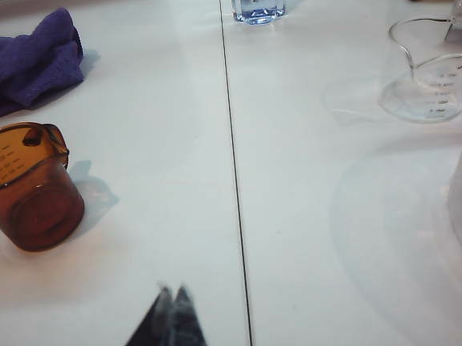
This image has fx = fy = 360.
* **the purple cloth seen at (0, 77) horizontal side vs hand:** left
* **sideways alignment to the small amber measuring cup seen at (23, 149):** 11.3 centimeters to the left
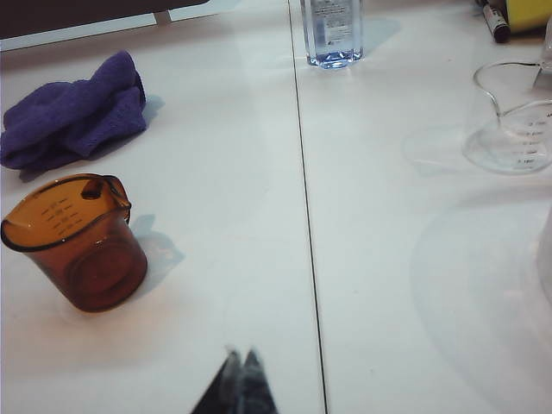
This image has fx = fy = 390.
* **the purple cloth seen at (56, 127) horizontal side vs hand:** left
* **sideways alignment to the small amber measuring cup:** 12.1 centimeters to the left
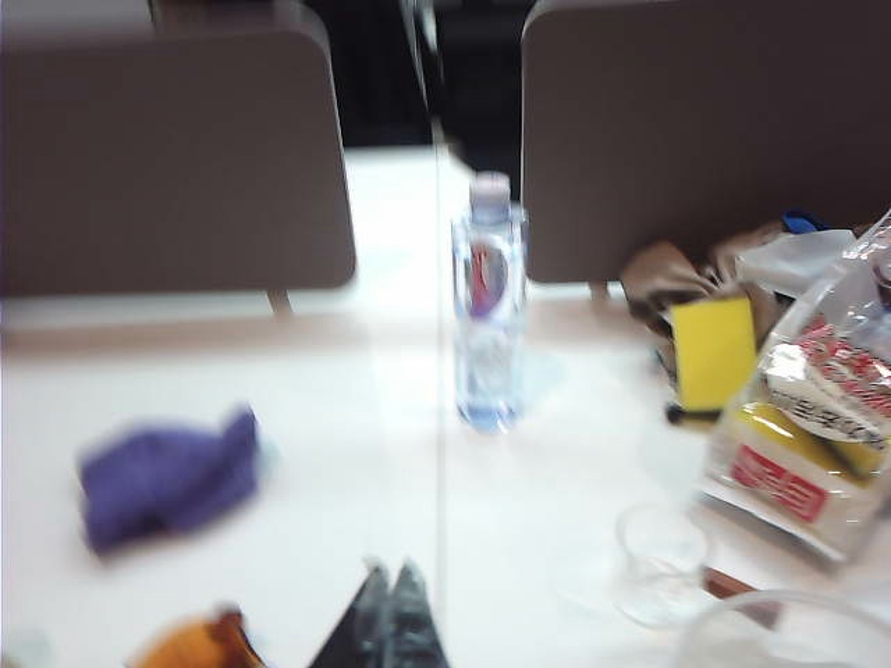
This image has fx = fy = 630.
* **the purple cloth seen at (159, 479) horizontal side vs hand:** left
